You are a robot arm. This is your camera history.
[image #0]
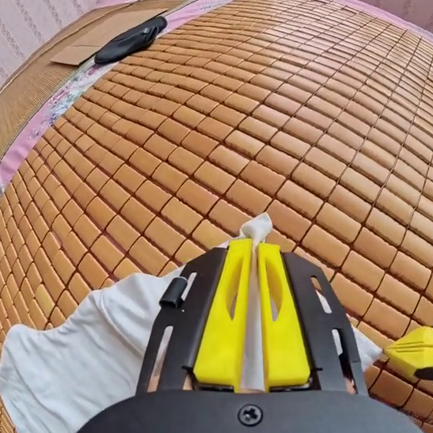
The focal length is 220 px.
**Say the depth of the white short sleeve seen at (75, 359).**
Approx. 167 mm.

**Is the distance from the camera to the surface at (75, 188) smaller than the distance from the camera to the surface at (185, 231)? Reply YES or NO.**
NO.

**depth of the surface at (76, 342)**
Approx. 173 mm.

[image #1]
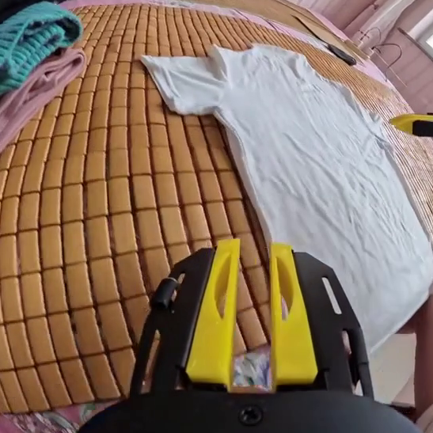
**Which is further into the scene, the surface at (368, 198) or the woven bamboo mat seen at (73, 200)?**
The surface at (368, 198).

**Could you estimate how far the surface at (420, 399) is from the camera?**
Approx. 238 mm.

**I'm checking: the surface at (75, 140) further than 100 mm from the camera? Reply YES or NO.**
YES.

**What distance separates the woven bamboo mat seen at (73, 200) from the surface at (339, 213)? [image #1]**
Approx. 364 mm.

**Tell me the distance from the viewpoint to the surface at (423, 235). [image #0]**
Approx. 143 mm.

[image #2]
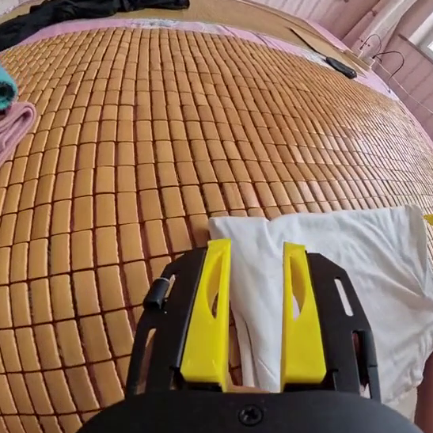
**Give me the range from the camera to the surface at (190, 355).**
Approx. 64 mm.

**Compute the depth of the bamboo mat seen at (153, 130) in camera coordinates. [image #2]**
Approx. 320 mm.

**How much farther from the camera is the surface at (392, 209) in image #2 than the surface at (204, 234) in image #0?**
187 mm.

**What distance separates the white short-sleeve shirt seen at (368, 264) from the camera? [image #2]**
Approx. 289 mm.

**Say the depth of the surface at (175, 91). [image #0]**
Approx. 275 mm.

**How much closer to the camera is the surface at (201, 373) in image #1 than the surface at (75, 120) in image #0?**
250 mm.

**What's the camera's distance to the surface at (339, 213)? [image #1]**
Approx. 322 mm.

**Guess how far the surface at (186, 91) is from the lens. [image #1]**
Approx. 339 mm.

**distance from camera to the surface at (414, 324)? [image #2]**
Approx. 257 mm.

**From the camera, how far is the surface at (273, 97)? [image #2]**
Approx. 464 mm.

